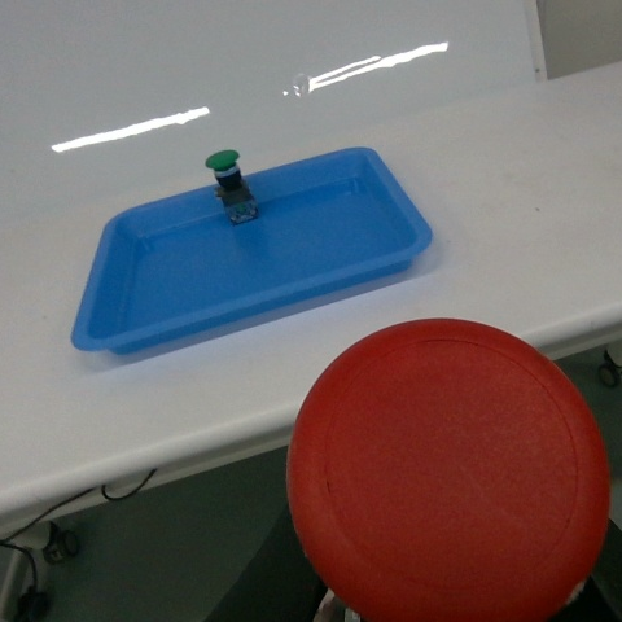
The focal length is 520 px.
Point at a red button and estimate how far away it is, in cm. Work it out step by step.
Position in the image: (450, 471)
Endpoints: (287, 470), (608, 470)
Size in pixels = 608 − 287 = 321 px
Real size ≈ 4.0 cm
Distance from the camera = focal length × real size / size in pixels = 520 × 4.0 / 321 = 6.5 cm
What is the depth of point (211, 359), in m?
0.44
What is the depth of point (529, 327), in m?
0.41
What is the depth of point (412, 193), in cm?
59.4
